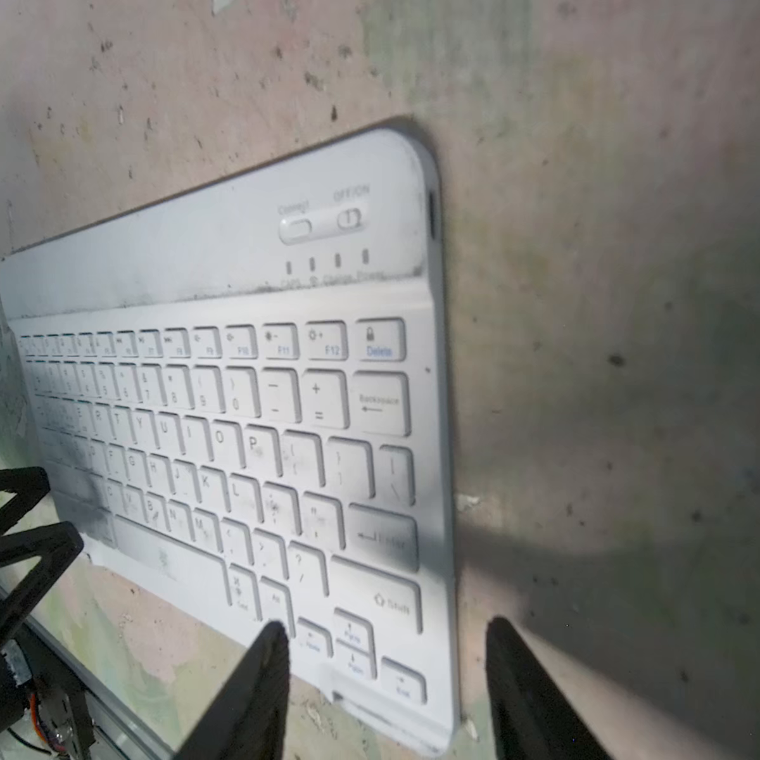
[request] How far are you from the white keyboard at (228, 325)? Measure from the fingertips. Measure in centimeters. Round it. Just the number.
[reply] 9
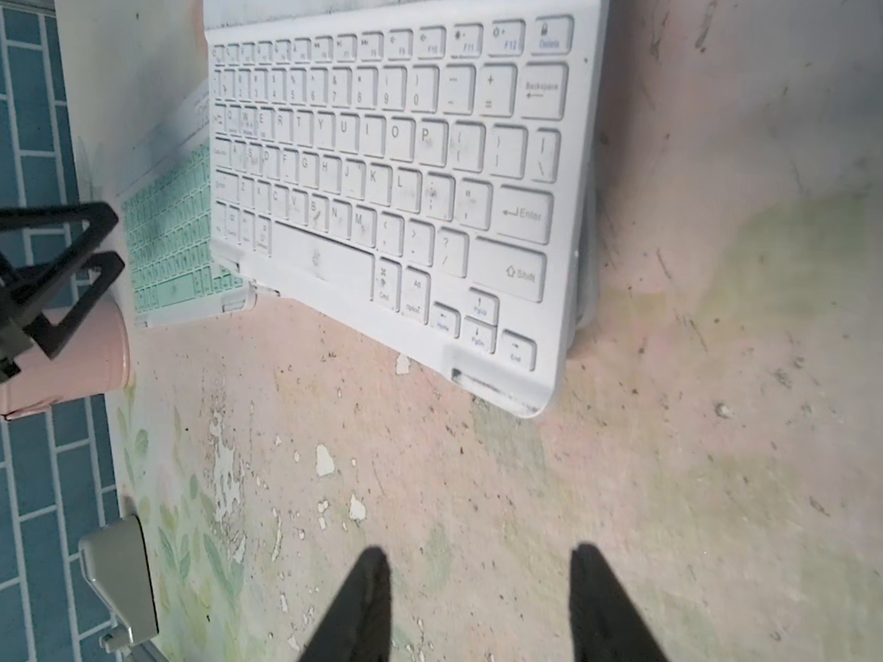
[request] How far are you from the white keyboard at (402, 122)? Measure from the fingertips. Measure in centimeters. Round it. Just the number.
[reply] 15
